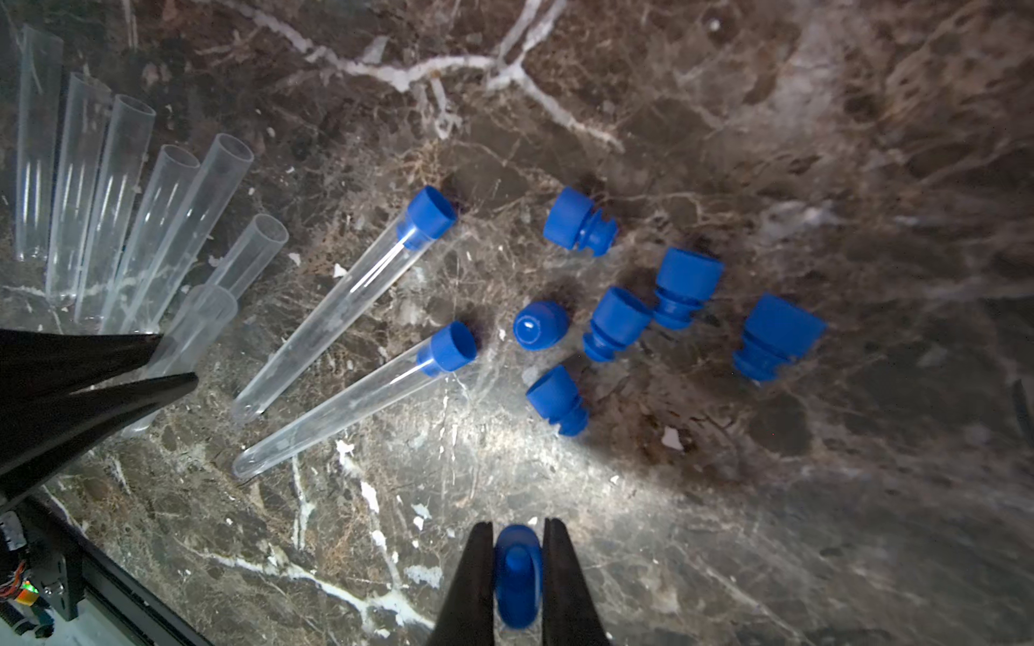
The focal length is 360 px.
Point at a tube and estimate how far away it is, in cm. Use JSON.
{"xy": [425, 220], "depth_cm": 12.8}
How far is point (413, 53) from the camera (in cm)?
13.6
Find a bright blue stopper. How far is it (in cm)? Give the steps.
Position in the image: (622, 317)
Opposite edges: (593, 313), (633, 341)
Size in pixels = √((633 - 593)² + (341 - 313)²) = 49 px
Physical size ≈ 1.4 cm
Depth = focal length × physical size / size in pixels = 360 × 1.4 / 49 = 10.3 cm
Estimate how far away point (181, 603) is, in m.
0.258
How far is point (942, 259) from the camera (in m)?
0.090
